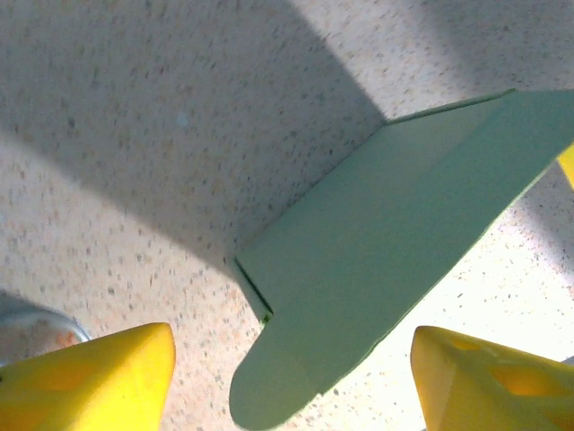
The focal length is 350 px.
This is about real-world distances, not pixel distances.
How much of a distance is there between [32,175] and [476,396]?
0.24 meters

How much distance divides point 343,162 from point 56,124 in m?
0.18

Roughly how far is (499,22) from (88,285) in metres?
0.35

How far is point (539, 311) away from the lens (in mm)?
299

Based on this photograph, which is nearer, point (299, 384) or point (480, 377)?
point (480, 377)

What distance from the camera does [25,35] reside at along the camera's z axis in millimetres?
197

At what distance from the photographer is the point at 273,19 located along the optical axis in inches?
8.95

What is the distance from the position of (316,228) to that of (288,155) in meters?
0.07

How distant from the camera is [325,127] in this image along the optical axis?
24.2cm

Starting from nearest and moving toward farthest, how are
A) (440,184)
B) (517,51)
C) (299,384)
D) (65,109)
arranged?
(299,384), (440,184), (65,109), (517,51)

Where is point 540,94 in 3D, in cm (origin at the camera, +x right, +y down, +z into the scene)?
(10.5, -5.0, 14.3)

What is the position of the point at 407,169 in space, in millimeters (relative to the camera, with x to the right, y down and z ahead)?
(58, -22, 169)

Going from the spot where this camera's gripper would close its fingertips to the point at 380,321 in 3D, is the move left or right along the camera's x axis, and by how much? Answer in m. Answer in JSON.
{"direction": "right", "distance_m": 0.027}

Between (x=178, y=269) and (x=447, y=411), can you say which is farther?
(x=178, y=269)

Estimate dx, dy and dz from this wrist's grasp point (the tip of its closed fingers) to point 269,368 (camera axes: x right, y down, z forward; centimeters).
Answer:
(-0.7, 2.0, 2.9)

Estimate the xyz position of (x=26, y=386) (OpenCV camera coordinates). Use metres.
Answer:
(-0.046, 0.030, 0.061)

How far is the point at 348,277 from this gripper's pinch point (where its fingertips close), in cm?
4.6

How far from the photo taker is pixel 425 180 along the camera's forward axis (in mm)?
149

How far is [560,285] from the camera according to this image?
0.990 feet

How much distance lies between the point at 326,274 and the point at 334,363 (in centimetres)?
4.4

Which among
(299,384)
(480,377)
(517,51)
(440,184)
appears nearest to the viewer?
(480,377)

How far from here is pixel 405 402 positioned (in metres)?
0.28

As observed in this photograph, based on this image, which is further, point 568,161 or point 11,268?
point 11,268

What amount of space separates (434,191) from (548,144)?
0.04 metres

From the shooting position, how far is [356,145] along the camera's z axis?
248 millimetres

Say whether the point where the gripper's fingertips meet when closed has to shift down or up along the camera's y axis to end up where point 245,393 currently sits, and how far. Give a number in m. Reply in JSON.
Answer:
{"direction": "down", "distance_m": 0.028}

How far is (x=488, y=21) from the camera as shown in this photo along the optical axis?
0.863 ft
